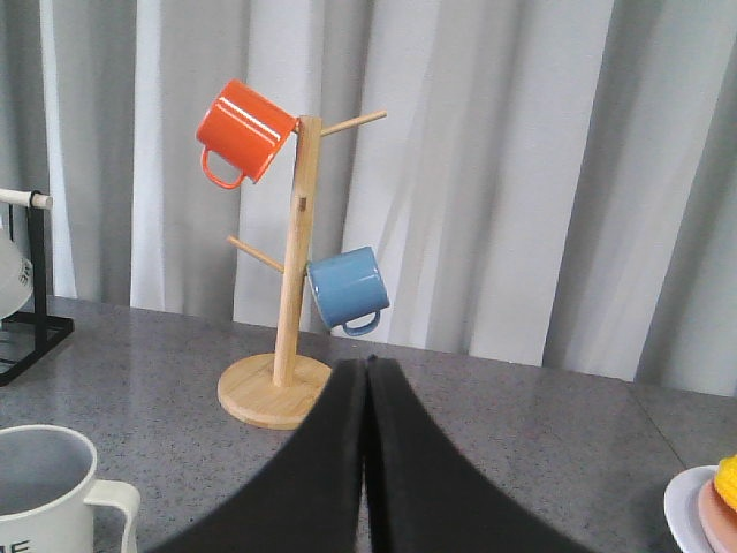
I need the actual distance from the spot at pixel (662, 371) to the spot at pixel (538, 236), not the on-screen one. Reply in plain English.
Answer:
Just about 10.3 in.
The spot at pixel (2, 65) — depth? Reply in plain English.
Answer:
I'd estimate 27.0 in.
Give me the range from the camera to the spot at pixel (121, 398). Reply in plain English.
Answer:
The spot at pixel (121, 398) sits about 21.7 in away.
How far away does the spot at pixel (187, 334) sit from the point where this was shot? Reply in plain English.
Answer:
I'd say 27.0 in.
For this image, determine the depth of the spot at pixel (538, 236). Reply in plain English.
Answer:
Its depth is about 26.5 in.
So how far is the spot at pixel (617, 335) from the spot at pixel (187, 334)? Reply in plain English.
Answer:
Best guess: 20.9 in.
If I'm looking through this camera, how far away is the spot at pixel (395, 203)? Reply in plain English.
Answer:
Around 26.5 in.
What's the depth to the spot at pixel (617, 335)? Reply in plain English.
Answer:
Approximately 27.9 in.
